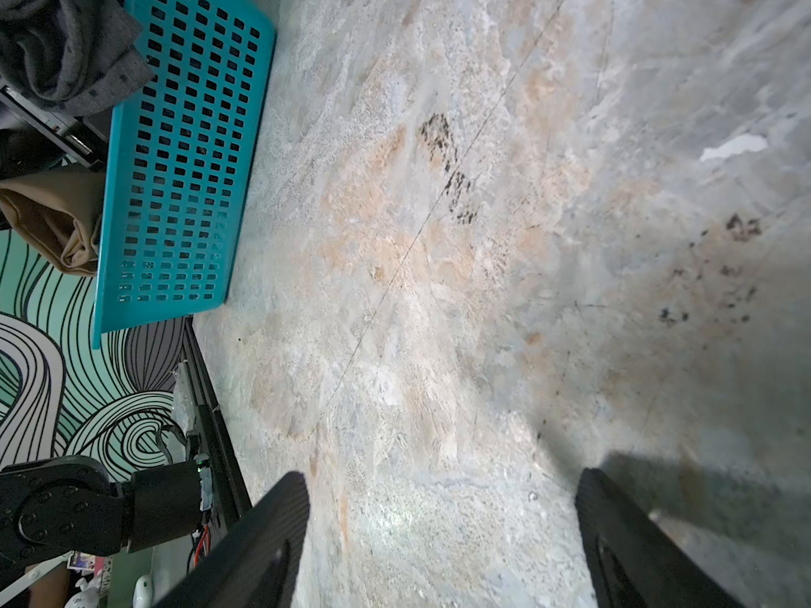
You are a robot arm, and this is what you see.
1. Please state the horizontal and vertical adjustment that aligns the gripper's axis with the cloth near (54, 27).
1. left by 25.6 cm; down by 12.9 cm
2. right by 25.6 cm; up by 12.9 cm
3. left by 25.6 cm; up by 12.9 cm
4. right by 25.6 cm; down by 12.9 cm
3. left by 25.6 cm; up by 12.9 cm
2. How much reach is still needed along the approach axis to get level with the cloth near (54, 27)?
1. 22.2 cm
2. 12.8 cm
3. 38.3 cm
1. 22.2 cm
